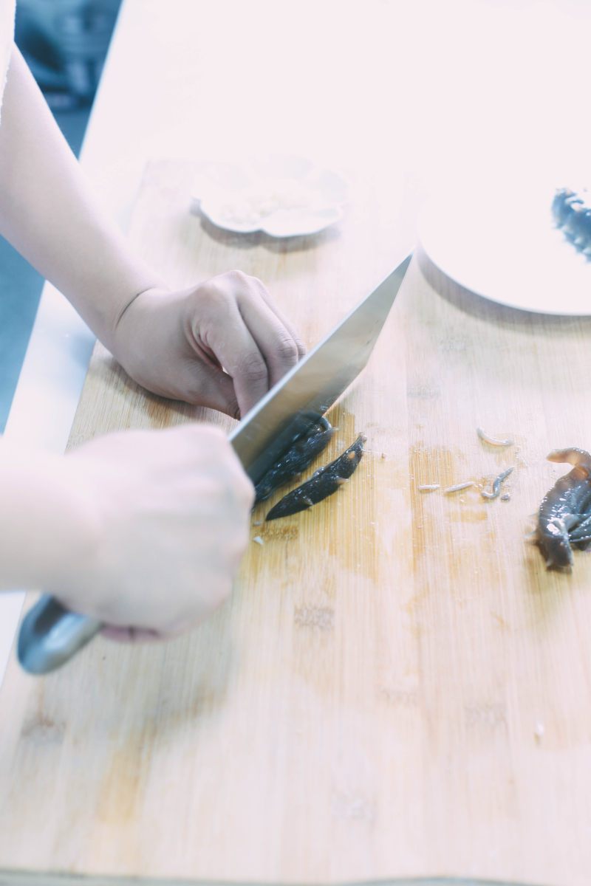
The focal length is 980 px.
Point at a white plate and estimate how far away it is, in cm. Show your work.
Location: (270, 195)
Endpoints: (192, 193), (345, 198)
Apparent span = √((345 − 192)² + (198 − 193)²) = 153 px
Real span ≈ 10.6 cm
Distance from the camera = focal length × real span / apparent span = 980 × 10.6 / 153 = 67.9 cm
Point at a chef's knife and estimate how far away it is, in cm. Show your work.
Location: (251, 449)
Endpoints: (24, 669), (410, 258)
Apparent span = √((410 − 24)² + (669 − 258)²) = 564 px
Real span ≈ 27.9 cm
Distance from the camera = focal length × real span / apparent span = 980 × 27.9 / 564 = 48.5 cm
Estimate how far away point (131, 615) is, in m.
0.380
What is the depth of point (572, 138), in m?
0.791
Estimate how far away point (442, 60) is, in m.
0.885
